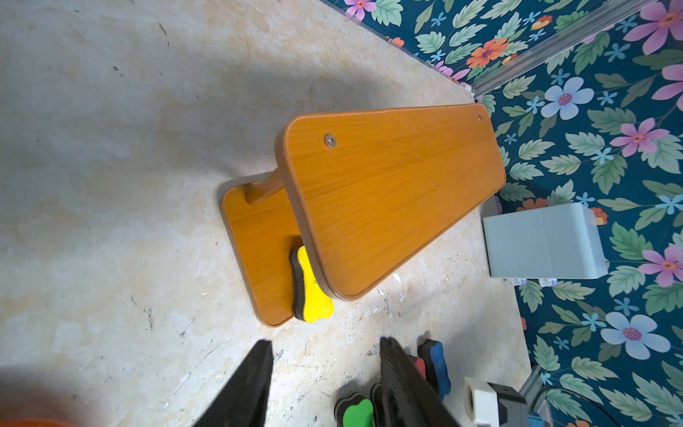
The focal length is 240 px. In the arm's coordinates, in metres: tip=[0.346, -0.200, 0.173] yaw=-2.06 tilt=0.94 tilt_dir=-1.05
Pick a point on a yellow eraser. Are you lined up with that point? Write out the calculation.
Yellow eraser: at (314, 306)
Where the gripper would land if it went straight down: (227, 316)
Error right in the picture ≈ 0.075 m
Error up in the picture ≈ 0.007 m
Picture right, in the arm's axes = (cos(yaw), sin(yaw)) = (cos(-2.06), sin(-2.06)) = (-0.470, -0.883)
Picture up, in the arm's axes = (-sin(yaw), cos(yaw)) = (0.883, -0.470)
Move = error right · picture right + error up · picture up = 0.075 · (-0.470, -0.883) + 0.007 · (0.883, -0.470) = (-0.029, -0.070) m
New position = tip + move = (0.346, -0.200) + (-0.029, -0.070) = (0.317, -0.270) m
Length of the move = √((-0.029)² + (-0.070)²) = 0.076 m
Lined up (within 0.02 m)? 0.076 ≥ 0.02, so no
